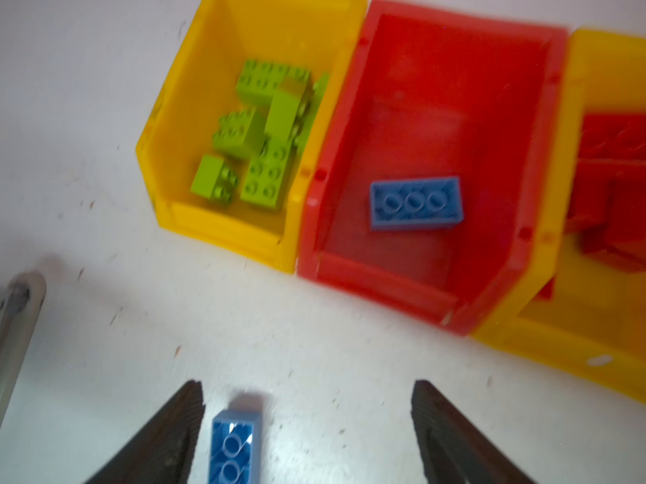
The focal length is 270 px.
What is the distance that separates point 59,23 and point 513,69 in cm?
48.1

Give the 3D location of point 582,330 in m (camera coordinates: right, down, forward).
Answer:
(0.184, 0.059, 0.208)

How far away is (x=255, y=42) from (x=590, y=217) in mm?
277

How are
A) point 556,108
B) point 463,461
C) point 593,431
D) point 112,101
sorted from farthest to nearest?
1. point 112,101
2. point 593,431
3. point 556,108
4. point 463,461

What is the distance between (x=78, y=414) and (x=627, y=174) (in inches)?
16.87

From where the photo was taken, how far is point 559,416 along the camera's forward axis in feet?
0.661

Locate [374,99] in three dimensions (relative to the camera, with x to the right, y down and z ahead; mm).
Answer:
(45, -120, 247)

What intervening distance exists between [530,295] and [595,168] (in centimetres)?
8.9

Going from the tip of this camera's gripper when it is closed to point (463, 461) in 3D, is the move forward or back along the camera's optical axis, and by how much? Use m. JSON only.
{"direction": "back", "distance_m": 0.025}

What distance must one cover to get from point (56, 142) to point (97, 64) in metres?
0.095

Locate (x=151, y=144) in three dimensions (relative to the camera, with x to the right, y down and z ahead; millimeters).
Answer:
(-117, -62, 177)

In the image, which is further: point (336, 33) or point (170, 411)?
point (336, 33)

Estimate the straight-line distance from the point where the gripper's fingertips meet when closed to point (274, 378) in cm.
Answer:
13.7

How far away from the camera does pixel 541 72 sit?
16.9cm

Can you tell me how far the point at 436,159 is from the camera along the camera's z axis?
23.9 centimetres

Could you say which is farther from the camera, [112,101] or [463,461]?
[112,101]

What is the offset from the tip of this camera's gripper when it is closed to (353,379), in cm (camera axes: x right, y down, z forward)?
(3.1, 4.9, 11.8)

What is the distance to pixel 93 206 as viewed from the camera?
255mm

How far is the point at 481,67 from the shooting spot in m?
0.197

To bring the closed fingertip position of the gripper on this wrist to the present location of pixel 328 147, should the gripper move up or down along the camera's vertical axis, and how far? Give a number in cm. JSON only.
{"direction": "up", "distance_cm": 10.3}

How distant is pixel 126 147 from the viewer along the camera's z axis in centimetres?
26.5

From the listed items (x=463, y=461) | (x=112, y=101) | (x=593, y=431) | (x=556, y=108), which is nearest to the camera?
(x=463, y=461)

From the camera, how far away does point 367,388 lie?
8.28 inches

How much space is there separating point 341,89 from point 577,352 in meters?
0.203

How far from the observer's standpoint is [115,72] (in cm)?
28.4

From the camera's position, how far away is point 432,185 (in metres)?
0.215
